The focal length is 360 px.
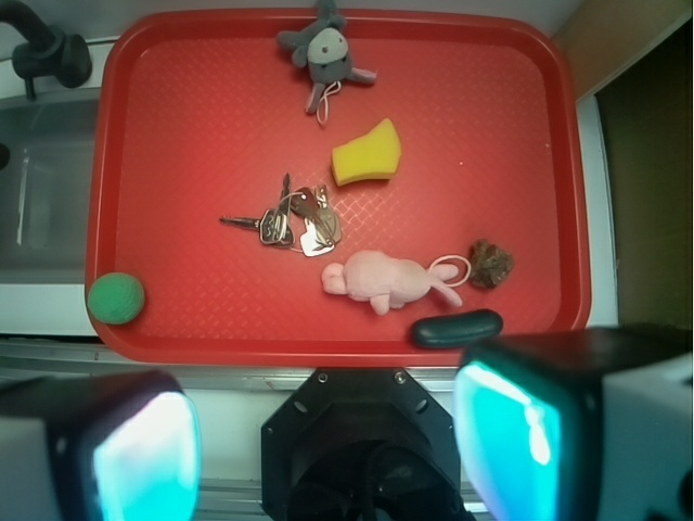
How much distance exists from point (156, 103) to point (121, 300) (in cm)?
17.4

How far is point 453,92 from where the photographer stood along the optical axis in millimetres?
309

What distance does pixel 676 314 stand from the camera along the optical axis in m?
0.25

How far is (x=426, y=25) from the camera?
303mm

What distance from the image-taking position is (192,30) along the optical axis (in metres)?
0.30

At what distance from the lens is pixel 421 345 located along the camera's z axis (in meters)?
0.28

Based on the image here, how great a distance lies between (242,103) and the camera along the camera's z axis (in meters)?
0.31

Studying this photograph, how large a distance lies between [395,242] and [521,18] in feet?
0.79

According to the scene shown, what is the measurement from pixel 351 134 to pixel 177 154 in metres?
0.15

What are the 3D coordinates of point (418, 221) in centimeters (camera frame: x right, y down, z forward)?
(7.4, -3.7, 30.1)

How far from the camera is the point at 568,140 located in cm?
29.6

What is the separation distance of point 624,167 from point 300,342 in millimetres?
321

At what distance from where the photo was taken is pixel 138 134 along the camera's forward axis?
30.5 centimetres

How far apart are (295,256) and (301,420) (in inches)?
5.08

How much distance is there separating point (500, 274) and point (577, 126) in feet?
0.50

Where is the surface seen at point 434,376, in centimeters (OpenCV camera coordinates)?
(8.4, 8.9, 28.5)

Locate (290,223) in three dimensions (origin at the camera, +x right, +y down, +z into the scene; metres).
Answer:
(-0.033, -0.035, 0.299)

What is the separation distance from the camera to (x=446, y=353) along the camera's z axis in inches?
10.96
